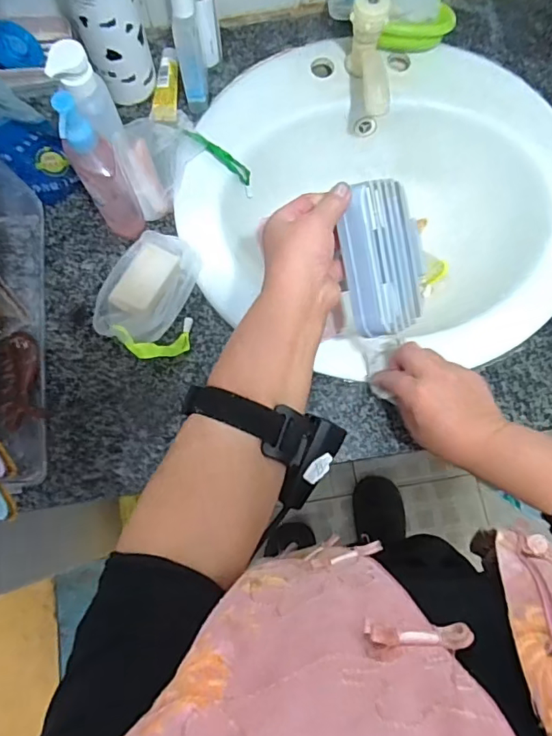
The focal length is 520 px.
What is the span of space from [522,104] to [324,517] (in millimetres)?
941

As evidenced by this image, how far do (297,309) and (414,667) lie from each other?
0.763 ft

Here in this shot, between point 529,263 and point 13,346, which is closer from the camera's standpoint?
point 13,346

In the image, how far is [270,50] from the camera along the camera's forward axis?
2.226ft

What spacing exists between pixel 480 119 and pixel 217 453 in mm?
558

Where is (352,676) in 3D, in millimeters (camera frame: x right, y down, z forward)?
(27, 110, 184)

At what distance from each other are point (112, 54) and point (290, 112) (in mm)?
212

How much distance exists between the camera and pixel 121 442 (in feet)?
1.816

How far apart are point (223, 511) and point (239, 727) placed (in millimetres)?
144

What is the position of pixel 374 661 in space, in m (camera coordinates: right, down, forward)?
(0.037, 0.110, 0.193)

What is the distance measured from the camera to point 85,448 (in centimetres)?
54.7

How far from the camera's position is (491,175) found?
2.130 feet

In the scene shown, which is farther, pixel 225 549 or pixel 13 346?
pixel 13 346

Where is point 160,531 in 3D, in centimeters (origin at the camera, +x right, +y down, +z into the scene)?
(-6.7, 9.5, 30.0)

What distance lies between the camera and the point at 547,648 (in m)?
0.197

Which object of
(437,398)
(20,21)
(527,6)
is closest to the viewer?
(437,398)

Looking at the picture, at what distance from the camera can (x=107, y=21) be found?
1.753ft

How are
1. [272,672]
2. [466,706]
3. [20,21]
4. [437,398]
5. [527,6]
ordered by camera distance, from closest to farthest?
1. [466,706]
2. [272,672]
3. [437,398]
4. [20,21]
5. [527,6]

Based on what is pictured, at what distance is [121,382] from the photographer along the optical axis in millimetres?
566

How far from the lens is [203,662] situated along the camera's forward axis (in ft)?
0.647

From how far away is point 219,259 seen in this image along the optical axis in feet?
1.931

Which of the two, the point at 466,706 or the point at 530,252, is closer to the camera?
the point at 466,706

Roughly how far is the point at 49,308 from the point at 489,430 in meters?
0.474
